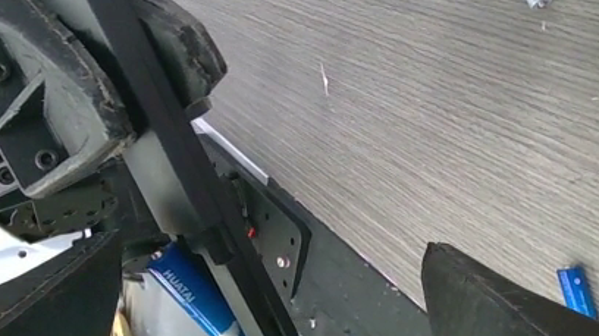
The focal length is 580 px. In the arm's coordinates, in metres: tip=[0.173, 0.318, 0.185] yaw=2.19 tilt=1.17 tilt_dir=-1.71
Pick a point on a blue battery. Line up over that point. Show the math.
Blue battery: at (194, 300)
Where the gripper would land: (270, 247)
Error right in the image ≈ -0.003 m
Error up in the image ≈ -0.011 m
Image right, in the arm's axes = (cos(yaw), sin(yaw)) = (cos(2.19), sin(2.19)) = (-0.580, 0.814)
Image up, in the arm's axes = (-sin(yaw), cos(yaw)) = (-0.814, -0.580)
Move = error right · image right + error up · image up = -0.003 · (-0.580, 0.814) + (-0.011) · (-0.814, -0.580) = (0.011, 0.004) m
Target = tip + move = (0.173, 0.318) + (0.011, 0.004) = (0.184, 0.322) m
Distance to move = √(0.011² + 0.004²) = 0.012 m
Already lined up (within 0.02 m)? 0.012 < 0.02, so yes
